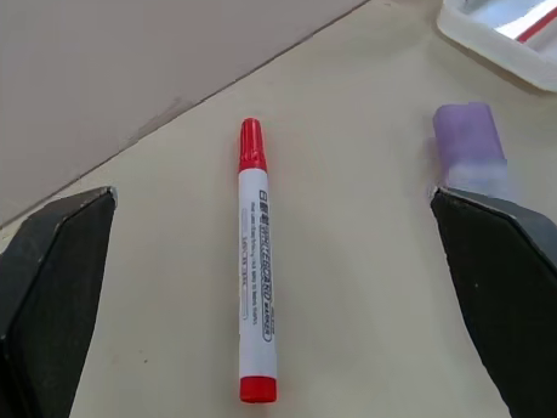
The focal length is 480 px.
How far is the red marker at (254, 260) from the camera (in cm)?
20.1
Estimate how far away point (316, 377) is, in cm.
17.7
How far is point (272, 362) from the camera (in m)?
0.176
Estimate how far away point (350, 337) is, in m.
0.185
